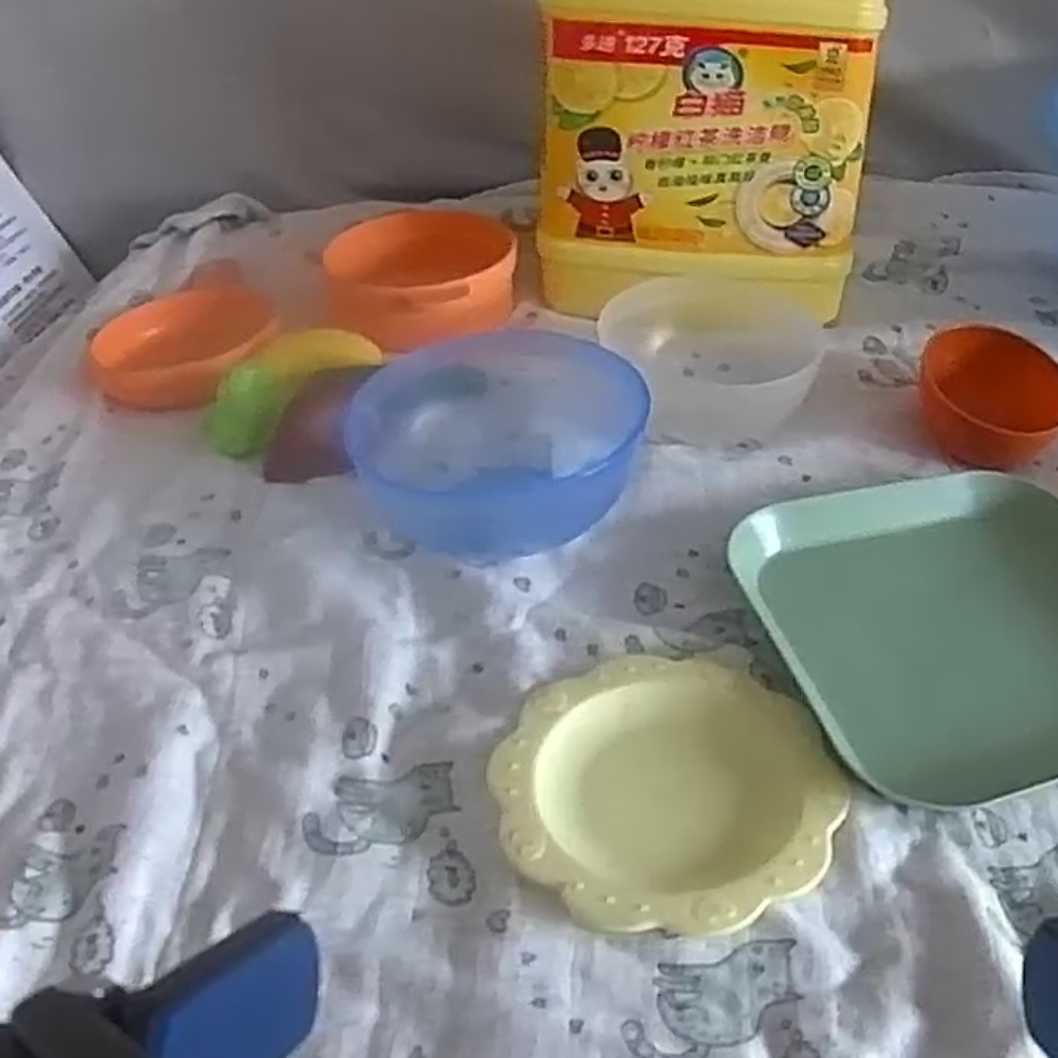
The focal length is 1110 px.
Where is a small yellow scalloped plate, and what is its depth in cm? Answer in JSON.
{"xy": [665, 791], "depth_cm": 31.5}
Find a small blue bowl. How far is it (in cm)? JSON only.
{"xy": [496, 441], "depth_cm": 42.5}
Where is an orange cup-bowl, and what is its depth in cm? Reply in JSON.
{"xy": [994, 391], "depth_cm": 45.2}
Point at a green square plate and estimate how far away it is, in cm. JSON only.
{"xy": [966, 631], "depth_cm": 37.0}
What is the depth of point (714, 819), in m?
0.307
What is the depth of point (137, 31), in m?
0.543
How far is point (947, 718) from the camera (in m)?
0.342
